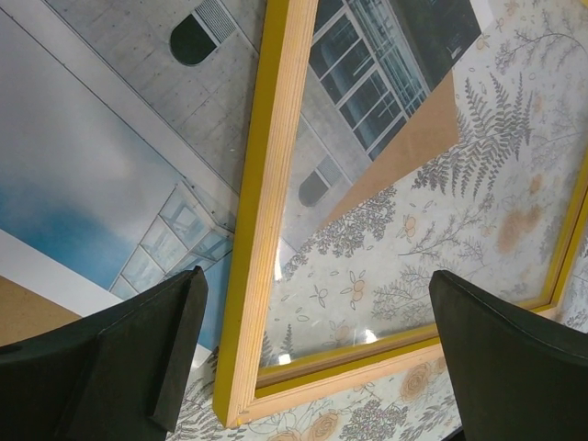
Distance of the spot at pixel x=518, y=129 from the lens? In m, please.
0.333 m or so.
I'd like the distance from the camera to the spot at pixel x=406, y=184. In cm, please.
I'd say 27.5 cm.
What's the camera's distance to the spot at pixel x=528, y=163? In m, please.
The camera is 0.358 m from the spot at pixel x=528, y=163.
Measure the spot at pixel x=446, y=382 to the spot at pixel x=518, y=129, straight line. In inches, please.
Estimated: 10.1 in.
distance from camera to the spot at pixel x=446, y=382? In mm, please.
That's 389 mm.
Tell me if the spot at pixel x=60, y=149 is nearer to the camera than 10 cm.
No.
